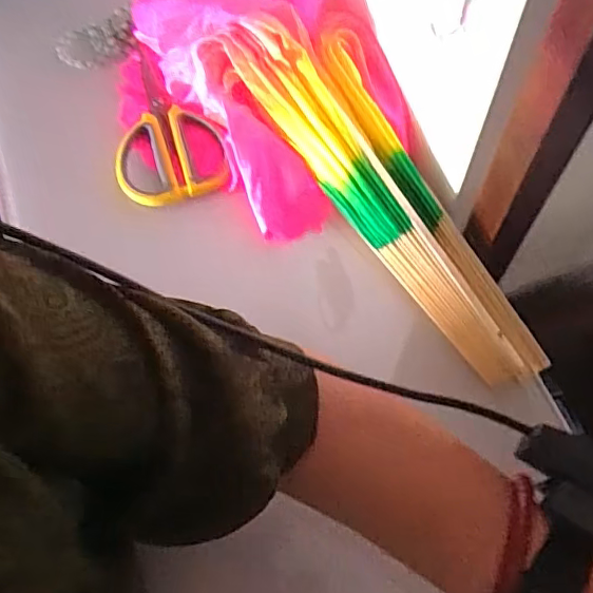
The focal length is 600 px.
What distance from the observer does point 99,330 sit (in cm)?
24.7

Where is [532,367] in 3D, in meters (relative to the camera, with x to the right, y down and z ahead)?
(0.164, 0.049, 0.419)

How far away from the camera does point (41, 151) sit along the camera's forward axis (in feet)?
1.823

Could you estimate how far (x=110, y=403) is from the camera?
0.809ft

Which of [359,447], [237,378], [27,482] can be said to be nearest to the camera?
[27,482]

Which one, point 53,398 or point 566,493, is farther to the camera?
point 566,493

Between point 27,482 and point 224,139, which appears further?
point 224,139

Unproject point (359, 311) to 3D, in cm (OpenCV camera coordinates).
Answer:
(5.6, 1.4, 54.0)

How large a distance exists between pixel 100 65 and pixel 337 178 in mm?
267

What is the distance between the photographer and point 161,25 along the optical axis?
53.4cm

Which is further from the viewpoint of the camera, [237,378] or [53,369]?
[237,378]

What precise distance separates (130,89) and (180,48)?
6.4 centimetres

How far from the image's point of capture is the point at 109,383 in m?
0.246

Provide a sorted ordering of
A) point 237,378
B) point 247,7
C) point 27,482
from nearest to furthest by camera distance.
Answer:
point 27,482, point 237,378, point 247,7

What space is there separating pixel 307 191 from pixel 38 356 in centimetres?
31.2

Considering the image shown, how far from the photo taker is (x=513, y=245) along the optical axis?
476 mm

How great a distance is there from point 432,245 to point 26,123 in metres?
0.381

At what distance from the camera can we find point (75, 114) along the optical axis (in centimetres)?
54.5

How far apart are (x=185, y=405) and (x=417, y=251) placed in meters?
0.251

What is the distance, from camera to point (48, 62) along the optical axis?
569mm

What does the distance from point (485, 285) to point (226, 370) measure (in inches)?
9.60

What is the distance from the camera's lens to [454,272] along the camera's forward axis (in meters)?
0.448

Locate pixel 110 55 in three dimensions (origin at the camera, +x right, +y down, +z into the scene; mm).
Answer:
(-178, -231, 579)
